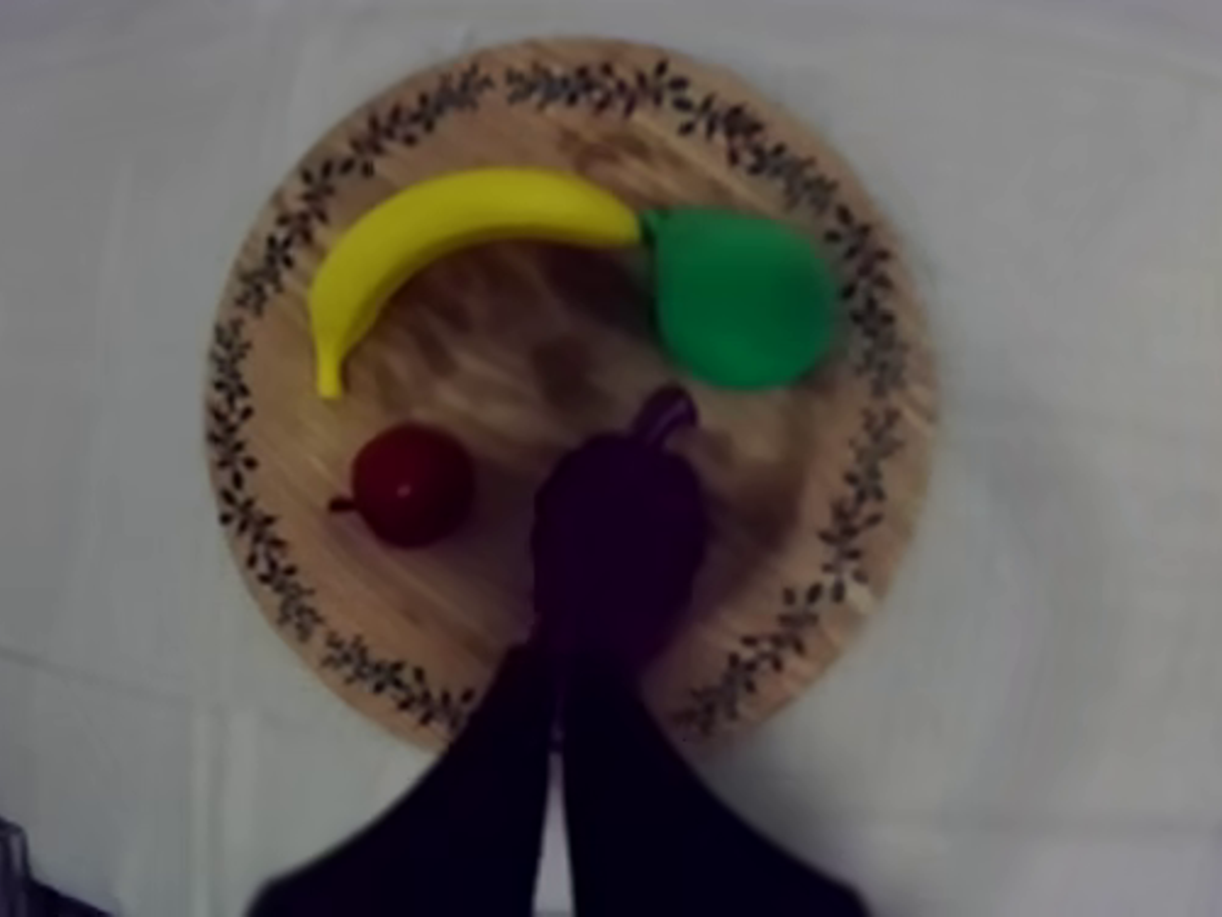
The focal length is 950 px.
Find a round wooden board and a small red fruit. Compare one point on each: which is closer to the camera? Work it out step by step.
Round wooden board: at (510, 357), depth ≈ 38.4 cm
Small red fruit: at (408, 498), depth ≈ 34.7 cm
Compare the depths: 34.7 < 38.4
Closer to the camera: small red fruit
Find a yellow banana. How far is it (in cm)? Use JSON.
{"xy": [484, 206], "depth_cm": 35.0}
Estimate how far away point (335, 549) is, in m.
0.39
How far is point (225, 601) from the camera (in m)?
0.41
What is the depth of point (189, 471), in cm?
41.1
